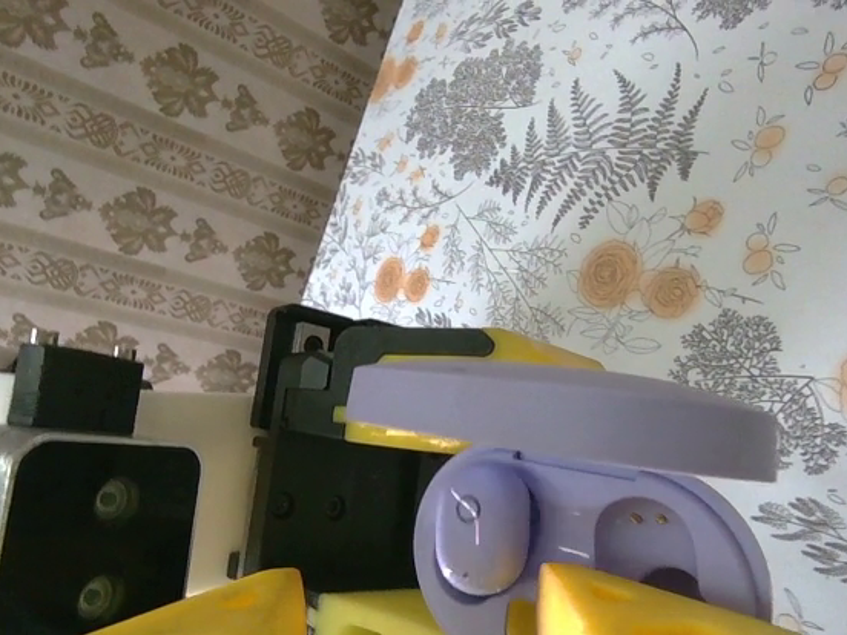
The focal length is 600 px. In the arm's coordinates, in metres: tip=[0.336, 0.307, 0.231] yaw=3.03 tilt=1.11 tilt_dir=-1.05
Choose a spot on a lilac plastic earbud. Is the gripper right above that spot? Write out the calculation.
Lilac plastic earbud: at (476, 529)
Going straight down, the gripper lands at: (479, 595)
Offset right in the picture ≈ 0.002 m
Offset up in the picture ≈ 0.010 m
Picture right, in the arm's axes = (cos(yaw), sin(yaw)) = (cos(3.03), sin(3.03)) = (-0.994, 0.111)
Picture up, in the arm's axes = (-sin(yaw), cos(yaw)) = (-0.111, -0.994)
Move = offset right × picture right + offset up × picture up = 0.002 × (-0.994, 0.111) + 0.010 × (-0.111, -0.994) = (-0.003, -0.010) m
Goal = tip + move = (0.336, 0.307) + (-0.003, -0.010) = (0.333, 0.297) m
Length of the move = √((-0.003)² + (-0.010)²) = 0.010 m
Lined up (within 0.02 m)? 0.010 < 0.02, so yes
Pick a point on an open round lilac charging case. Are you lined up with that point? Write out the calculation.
Open round lilac charging case: at (657, 537)
Going straight down, the gripper lands at: (479, 595)
Offset right in the picture ≈ 0.027 m
Offset up in the picture ≈ 0.007 m
Picture right, in the arm's axes = (cos(yaw), sin(yaw)) = (cos(3.03), sin(3.03)) = (-0.994, 0.111)
Picture up, in the arm's axes = (-sin(yaw), cos(yaw)) = (-0.111, -0.994)
Move = offset right × picture right + offset up × picture up = 0.027 × (-0.994, 0.111) + 0.007 × (-0.111, -0.994) = (-0.028, -0.004) m
Goal = tip + move = (0.336, 0.307) + (-0.028, -0.004) = (0.308, 0.303) m
Length of the move = √((-0.028)² + (-0.004)²) = 0.028 m
Lined up (within 0.02 m)? 0.028 ≥ 0.02, so no
